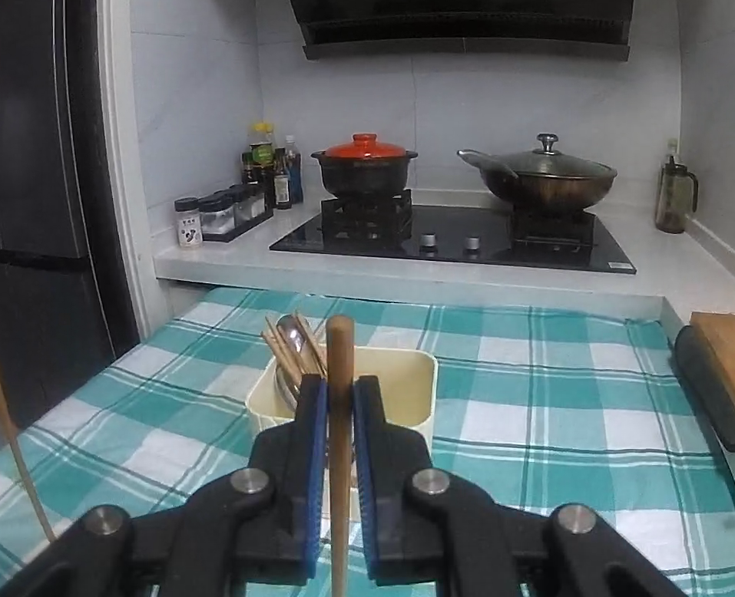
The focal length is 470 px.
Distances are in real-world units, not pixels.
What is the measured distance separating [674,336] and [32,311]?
4.962ft

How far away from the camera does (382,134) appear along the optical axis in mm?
1288

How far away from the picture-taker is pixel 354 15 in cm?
103.4

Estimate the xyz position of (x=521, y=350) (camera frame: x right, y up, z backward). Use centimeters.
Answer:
(23.1, -8.0, -68.2)

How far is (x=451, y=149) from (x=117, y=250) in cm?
90.2

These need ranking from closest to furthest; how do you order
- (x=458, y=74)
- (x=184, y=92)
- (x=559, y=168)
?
(x=559, y=168) < (x=184, y=92) < (x=458, y=74)

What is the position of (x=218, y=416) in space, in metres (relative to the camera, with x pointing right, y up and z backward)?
(-0.183, -0.149, -0.556)

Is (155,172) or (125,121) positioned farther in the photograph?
(155,172)

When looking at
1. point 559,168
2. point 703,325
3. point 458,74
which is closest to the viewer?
point 703,325

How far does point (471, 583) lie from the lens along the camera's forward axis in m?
0.057

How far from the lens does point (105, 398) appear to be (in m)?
0.574

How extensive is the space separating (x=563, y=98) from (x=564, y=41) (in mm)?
169

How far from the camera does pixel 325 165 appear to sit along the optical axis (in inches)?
41.19

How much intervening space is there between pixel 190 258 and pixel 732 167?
1.183 meters

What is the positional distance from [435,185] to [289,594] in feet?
3.800

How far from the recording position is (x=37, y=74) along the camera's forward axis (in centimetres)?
79.9

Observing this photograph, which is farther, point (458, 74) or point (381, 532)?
point (458, 74)

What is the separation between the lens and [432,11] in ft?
3.235

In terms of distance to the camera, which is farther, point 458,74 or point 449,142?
point 449,142

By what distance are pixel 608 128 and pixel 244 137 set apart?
40.31 inches

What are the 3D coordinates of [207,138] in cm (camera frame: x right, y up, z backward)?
(-40.1, 40.0, -109.2)

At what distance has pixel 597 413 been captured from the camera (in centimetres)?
52.7

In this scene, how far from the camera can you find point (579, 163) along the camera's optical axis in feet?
2.975
